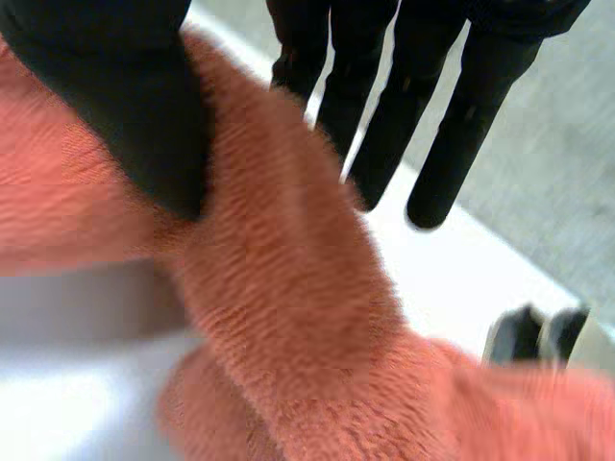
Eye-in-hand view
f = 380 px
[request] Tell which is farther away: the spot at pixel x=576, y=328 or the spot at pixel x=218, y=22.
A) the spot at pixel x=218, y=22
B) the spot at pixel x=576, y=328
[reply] A)
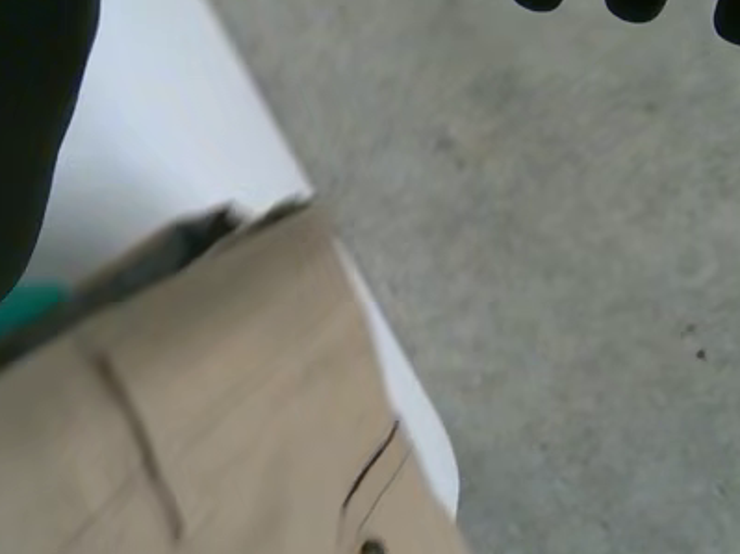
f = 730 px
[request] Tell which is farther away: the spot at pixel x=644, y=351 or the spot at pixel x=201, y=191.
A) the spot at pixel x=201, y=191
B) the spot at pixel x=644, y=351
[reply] B)
